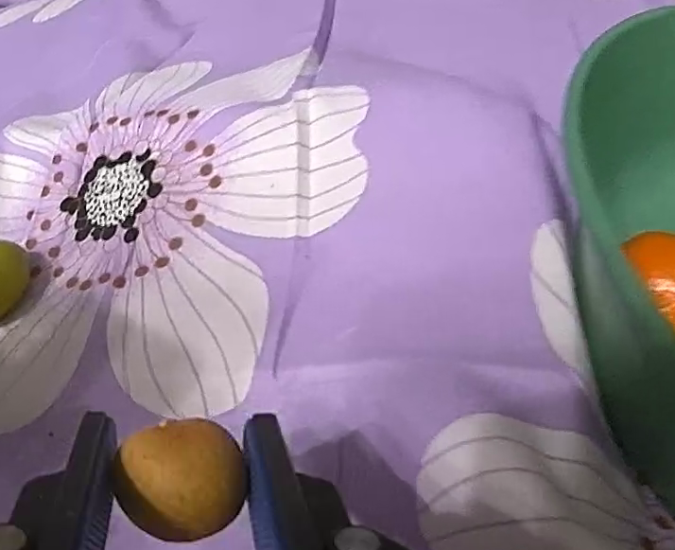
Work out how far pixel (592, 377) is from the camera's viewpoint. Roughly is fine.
Approximately 15 cm.

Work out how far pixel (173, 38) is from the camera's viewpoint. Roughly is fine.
Approximately 38 cm.

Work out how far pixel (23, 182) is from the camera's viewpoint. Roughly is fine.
Approximately 27 cm.

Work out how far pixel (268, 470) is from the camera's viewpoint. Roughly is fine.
Approximately 10 cm.

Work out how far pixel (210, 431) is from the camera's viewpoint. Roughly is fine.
Approximately 11 cm.

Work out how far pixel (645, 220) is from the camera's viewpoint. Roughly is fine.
Approximately 21 cm.

